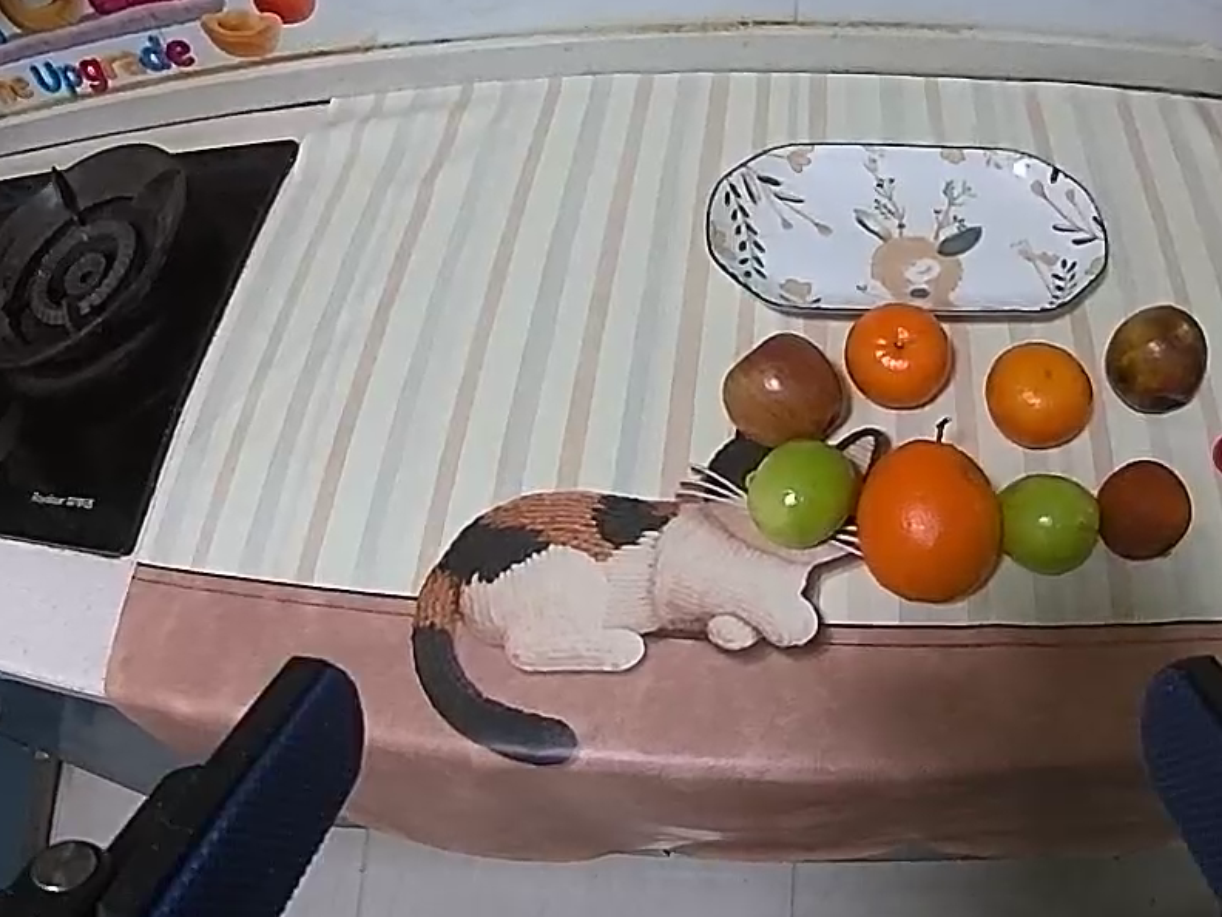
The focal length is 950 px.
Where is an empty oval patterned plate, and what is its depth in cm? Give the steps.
Location: (906, 232)
Edge pixels: (705, 225), (1109, 236)
Size in the image = √((1109 − 705)² + (236 − 225)²) = 404 px
Physical size ≈ 28.0 cm
Distance from the camera = focal length × physical size / size in the image = 950 × 28.0 / 404 = 65.8 cm
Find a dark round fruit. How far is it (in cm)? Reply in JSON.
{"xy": [1144, 508], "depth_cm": 47.8}
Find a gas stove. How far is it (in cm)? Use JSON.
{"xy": [25, 341], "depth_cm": 61.1}
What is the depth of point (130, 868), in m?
0.066
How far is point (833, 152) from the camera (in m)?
0.677
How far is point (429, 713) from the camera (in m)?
0.476
